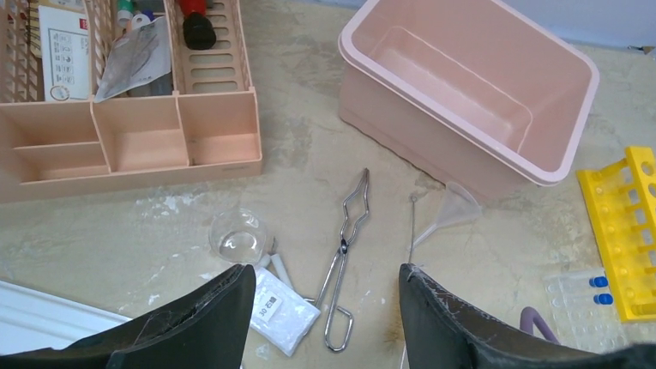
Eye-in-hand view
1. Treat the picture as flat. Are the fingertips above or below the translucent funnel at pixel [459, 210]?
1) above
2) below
2) below
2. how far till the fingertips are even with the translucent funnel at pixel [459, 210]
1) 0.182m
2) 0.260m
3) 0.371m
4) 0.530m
2) 0.260m
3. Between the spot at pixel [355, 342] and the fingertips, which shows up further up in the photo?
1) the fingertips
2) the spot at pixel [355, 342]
1) the fingertips
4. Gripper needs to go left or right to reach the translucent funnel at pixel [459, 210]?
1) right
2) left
1) right
